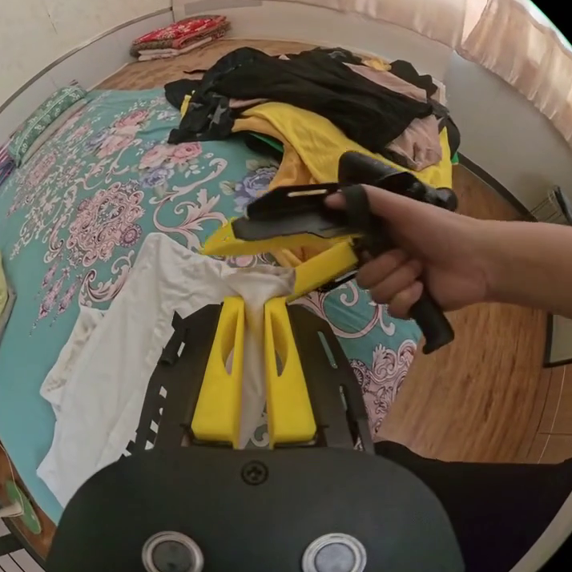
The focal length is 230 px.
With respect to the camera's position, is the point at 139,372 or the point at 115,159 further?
the point at 115,159

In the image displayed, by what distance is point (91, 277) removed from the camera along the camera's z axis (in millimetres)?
357

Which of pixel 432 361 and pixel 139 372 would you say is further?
pixel 432 361

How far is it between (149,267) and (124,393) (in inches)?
9.18

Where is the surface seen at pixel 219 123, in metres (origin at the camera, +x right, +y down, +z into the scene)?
(-0.161, -0.427, 0.489)

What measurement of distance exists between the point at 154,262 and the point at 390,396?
469 mm

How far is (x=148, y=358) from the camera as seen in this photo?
317 mm

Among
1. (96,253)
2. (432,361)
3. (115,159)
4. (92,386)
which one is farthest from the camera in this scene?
(432,361)

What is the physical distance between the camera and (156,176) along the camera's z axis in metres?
0.46

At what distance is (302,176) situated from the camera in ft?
1.38

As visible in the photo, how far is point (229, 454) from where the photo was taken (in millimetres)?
46

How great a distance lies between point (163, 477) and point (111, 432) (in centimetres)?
39.7

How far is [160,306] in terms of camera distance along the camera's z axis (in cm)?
34.8

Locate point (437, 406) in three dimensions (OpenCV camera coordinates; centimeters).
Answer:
(76.3, 56.8, 87.9)

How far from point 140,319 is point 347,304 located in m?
0.35

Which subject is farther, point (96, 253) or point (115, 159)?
point (115, 159)

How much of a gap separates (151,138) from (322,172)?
20.97 inches

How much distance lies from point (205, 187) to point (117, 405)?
18.22 inches

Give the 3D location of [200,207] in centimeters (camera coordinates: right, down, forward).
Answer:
(-17.0, -16.4, 42.5)

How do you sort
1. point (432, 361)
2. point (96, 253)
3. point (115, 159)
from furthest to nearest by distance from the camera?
point (432, 361), point (115, 159), point (96, 253)

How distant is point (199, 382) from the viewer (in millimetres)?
70

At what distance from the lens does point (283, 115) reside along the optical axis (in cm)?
41.6

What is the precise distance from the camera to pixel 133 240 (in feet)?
1.27
